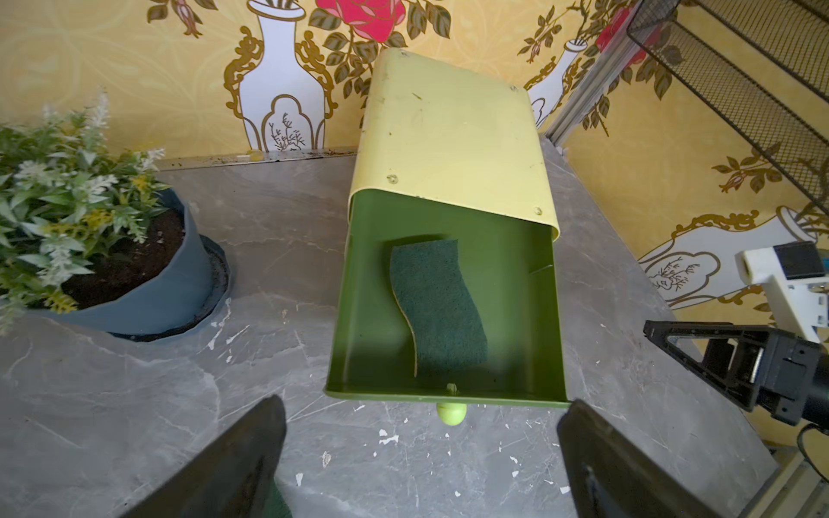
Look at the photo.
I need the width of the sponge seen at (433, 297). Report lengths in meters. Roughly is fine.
0.07 meters
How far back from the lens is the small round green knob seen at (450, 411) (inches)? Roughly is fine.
9 inches
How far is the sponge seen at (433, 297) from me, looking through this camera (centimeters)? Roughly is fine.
26 centimeters
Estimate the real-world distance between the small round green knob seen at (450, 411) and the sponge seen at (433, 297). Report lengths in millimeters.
86 millimeters
